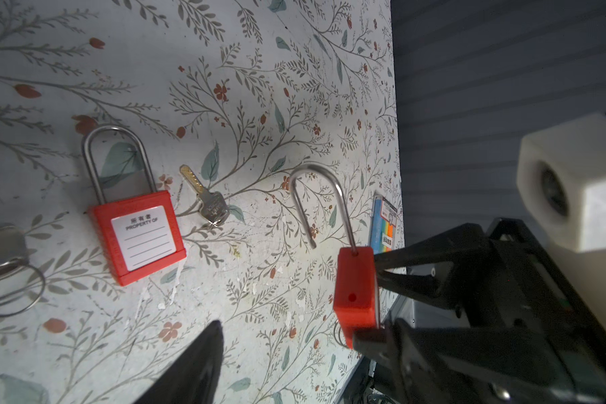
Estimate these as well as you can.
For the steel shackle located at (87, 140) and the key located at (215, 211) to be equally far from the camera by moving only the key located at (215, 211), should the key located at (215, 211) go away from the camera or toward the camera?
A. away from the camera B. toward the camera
B. toward the camera
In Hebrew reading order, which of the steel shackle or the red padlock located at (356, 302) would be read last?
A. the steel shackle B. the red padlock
A. the steel shackle
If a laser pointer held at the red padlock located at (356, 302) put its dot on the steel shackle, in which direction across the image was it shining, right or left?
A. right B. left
B. left
